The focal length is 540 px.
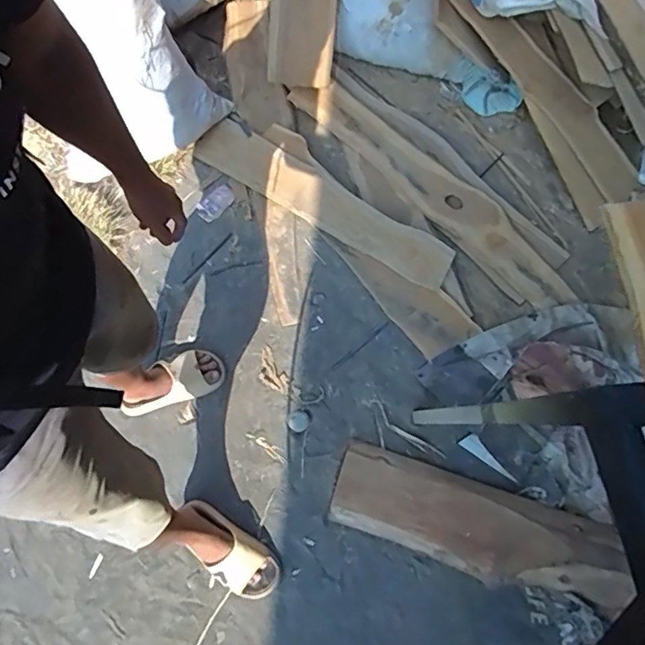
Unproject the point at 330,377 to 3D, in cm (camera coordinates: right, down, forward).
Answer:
(2.0, 13.7, 138.8)

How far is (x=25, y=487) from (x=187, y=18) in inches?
53.73

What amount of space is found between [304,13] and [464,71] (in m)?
0.490

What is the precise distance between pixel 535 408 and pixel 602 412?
0.127m

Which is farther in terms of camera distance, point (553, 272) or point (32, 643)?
point (553, 272)

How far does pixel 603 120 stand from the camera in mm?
1516

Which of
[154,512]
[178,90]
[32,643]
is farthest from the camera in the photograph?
[178,90]

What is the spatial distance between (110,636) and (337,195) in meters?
1.180

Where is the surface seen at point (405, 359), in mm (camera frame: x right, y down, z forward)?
(212, 92, 1408)

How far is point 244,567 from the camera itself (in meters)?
1.207

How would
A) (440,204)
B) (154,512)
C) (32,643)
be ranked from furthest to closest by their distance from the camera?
(440,204) → (32,643) → (154,512)

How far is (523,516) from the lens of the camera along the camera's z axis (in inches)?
49.46

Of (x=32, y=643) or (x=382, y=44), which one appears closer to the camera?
(x=32, y=643)

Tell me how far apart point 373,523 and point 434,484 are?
0.166 meters

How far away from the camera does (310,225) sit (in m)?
1.462

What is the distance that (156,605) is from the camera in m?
1.225

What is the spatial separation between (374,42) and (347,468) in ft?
3.831

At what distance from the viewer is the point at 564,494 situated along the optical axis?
130.8 cm

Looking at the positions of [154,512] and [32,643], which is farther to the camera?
[32,643]

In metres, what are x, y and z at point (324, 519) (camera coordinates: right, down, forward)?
(0.004, 0.450, 1.272)

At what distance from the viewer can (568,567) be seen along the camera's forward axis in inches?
48.69

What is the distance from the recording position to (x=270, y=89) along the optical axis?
1.511 meters

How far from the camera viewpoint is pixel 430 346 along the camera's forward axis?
4.603 ft
